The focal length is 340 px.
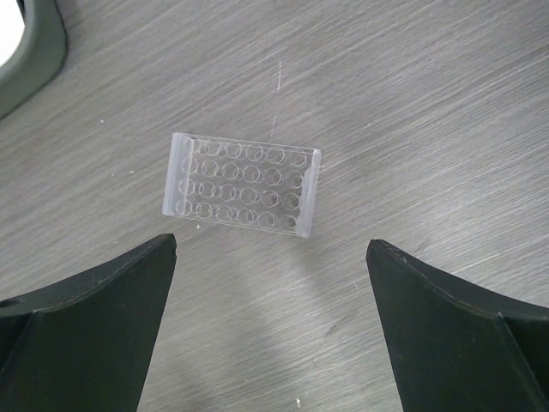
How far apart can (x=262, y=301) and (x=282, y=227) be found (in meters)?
0.074

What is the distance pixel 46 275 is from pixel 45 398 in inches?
13.85

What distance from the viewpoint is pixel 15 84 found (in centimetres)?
32.2

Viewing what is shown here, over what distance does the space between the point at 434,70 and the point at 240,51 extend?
0.592 ft

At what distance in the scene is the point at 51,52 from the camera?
327 mm

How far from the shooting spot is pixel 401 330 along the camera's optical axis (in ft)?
0.358

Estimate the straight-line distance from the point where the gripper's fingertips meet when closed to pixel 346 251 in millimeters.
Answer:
176

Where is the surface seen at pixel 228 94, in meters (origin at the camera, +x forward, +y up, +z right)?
(0.327, 0.108, -0.046)

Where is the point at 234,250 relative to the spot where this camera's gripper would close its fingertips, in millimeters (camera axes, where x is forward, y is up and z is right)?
(177, -25, -37)

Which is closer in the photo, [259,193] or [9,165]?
[259,193]

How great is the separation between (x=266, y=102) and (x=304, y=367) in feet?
0.835

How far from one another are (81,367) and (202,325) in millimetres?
267

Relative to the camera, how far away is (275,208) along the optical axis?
31.9 cm

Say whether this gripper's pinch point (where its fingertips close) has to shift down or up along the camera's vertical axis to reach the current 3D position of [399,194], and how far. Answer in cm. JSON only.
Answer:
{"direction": "up", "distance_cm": 2.8}

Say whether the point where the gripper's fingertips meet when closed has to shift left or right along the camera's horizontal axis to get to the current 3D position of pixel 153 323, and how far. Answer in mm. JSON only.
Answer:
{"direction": "left", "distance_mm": 43}

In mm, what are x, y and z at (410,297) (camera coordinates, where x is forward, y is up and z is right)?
(102, -28, 41)

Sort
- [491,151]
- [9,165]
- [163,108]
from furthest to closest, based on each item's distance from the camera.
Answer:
[9,165] > [163,108] > [491,151]

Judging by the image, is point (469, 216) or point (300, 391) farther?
point (300, 391)

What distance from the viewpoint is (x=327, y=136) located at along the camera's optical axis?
1.024ft

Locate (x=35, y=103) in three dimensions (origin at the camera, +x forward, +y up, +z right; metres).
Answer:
(0.361, 0.111, -0.261)

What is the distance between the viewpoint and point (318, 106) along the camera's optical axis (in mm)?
313

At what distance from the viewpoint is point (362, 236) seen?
30.7 cm

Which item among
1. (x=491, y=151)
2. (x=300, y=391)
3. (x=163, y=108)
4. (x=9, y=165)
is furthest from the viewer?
(x=9, y=165)

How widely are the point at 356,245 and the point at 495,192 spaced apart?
128mm

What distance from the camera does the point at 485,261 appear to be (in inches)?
11.47

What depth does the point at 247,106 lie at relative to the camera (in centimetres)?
32.4

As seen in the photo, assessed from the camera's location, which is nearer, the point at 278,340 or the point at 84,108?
the point at 278,340
